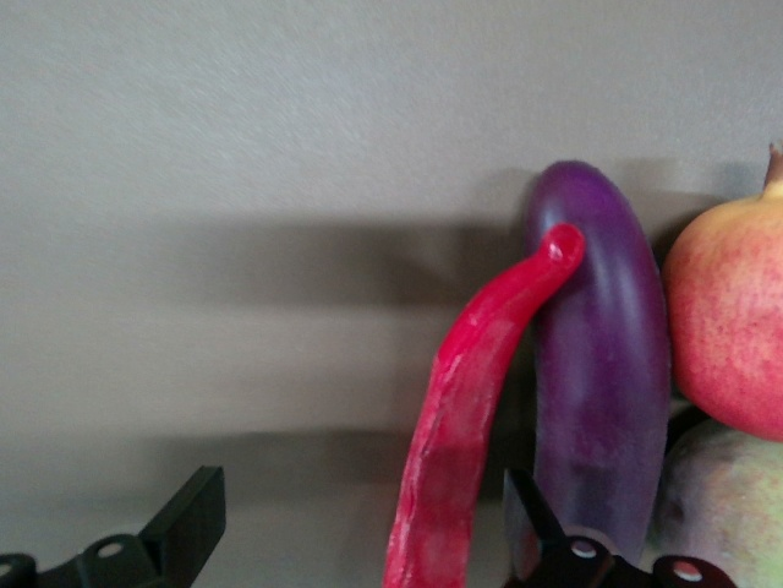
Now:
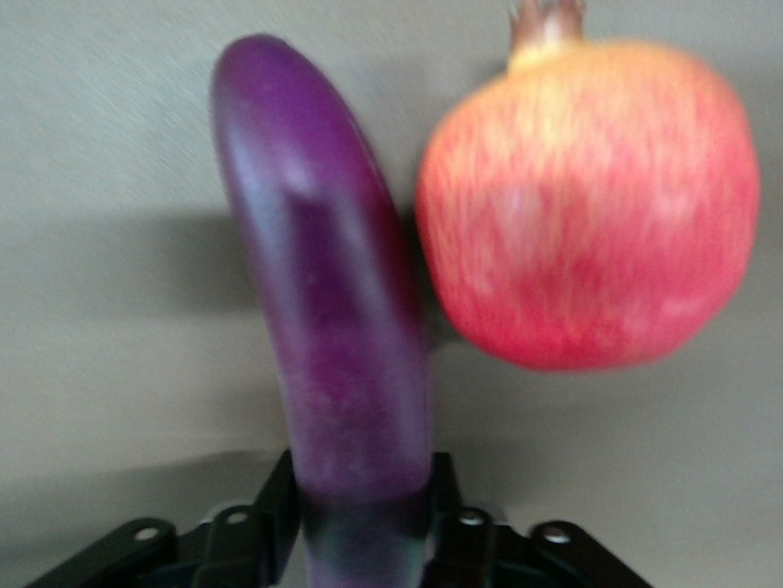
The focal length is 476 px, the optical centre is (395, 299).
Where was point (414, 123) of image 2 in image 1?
[651, 211]
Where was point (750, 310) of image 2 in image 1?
out of view
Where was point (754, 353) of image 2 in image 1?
out of view
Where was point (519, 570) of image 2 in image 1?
on the gripper
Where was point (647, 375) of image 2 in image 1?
out of view
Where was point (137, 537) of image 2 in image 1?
on the gripper
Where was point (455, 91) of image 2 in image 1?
[689, 185]
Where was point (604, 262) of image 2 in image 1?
out of view
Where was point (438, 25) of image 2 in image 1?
[683, 130]
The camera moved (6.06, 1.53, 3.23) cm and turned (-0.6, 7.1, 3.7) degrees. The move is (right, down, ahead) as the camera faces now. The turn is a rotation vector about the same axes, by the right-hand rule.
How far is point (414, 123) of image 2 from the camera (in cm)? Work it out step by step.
Same point in image 1: (651, 211)
Lens distortion: small
Without the rotation = (651, 211) rotated by (0.6, -7.1, -3.7) degrees = (574, 197)
Shift in x = 574 − 414 = 160 px
Pixels from centre = 574 − 395 = 179 px
Depth = (focal length × move right − pixels from centre × move ahead) / shift = (476 × 6.06 − 179 × 3.23) / 160 = (2884.56 − 578.17) / 160 = 2306.39 / 160 = 14.4 cm
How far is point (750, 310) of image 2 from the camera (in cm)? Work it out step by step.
Same point in image 1: out of view, so can't triangulate
Estimated depth ≈ 18.9 cm
